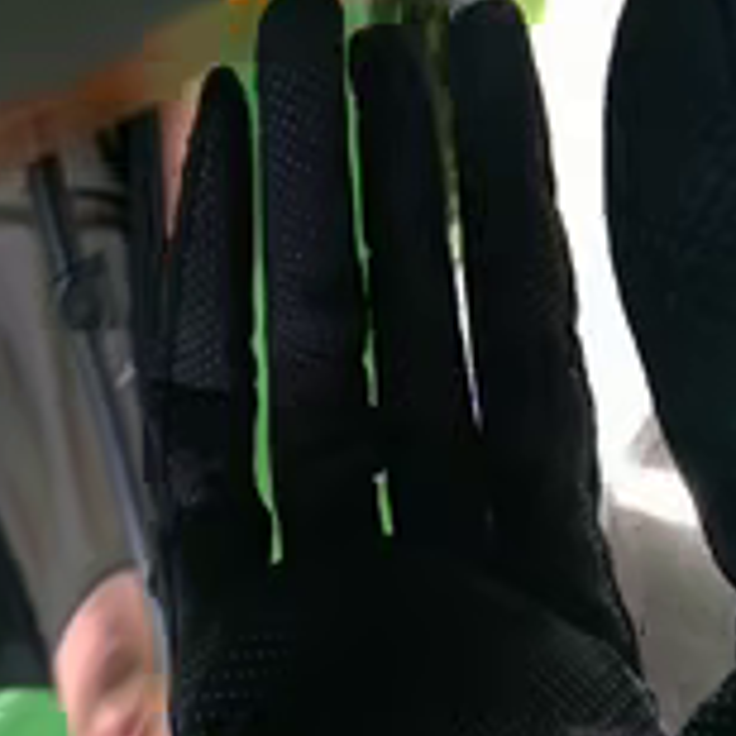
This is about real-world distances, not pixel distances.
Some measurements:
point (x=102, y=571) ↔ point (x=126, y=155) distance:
317 millimeters
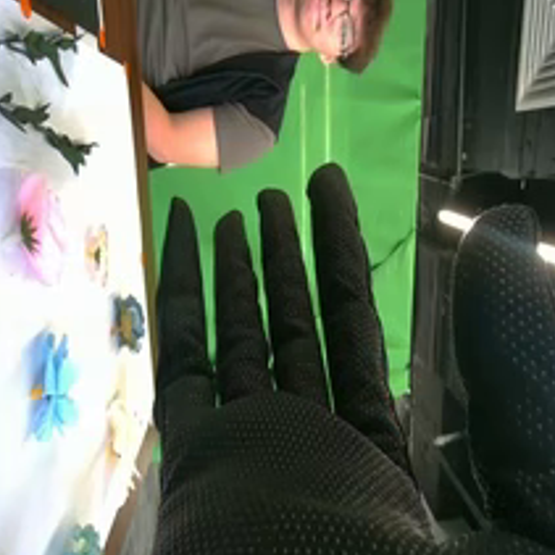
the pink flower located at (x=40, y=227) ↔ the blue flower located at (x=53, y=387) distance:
69 millimeters
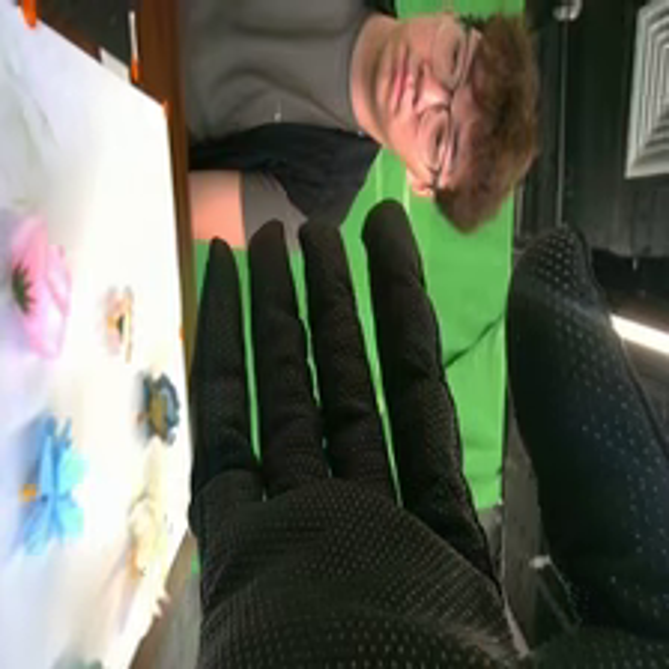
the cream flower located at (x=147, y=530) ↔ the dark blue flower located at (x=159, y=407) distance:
64 millimeters
